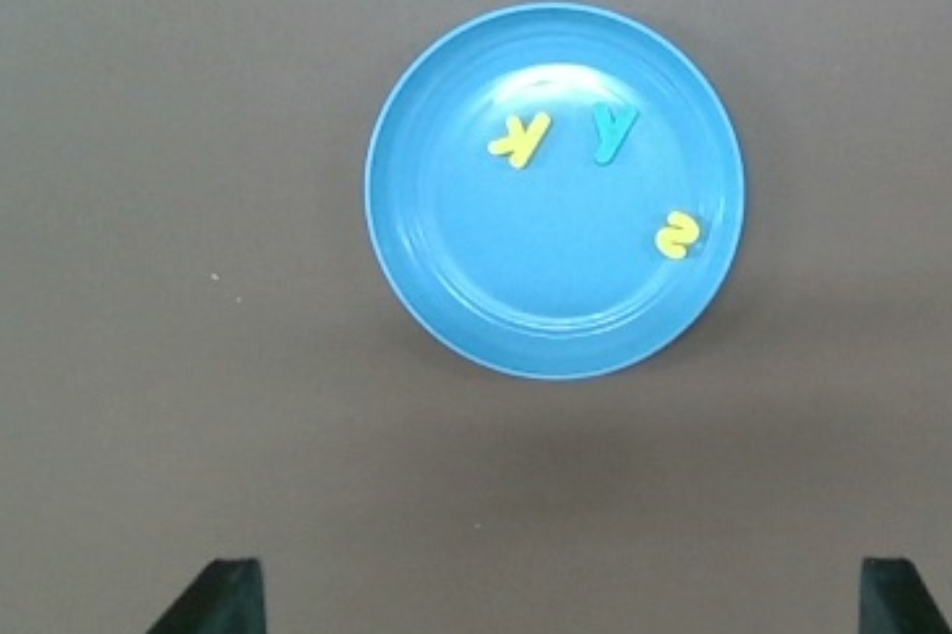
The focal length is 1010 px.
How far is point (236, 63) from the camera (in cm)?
54.4
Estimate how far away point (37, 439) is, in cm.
56.6
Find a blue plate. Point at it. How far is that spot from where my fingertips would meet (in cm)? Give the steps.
Where the fingertips would meet: at (565, 581), depth ≈ 16.4 cm
Blue plate: at (470, 283), depth ≈ 54.6 cm
Forward = object depth - fingertip depth = 54.6 - 16.4 = 38.2 cm
Right of the fingertips ≈ -7.5 cm
Down from the fingertips ≈ -1.7 cm
Distance = sqrt(forward^2 + right^2 + down^2) = sqrt(38.2^2 + (-7.5)^2 + (-1.7)^2) = 39.0 cm
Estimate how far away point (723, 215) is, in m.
0.532
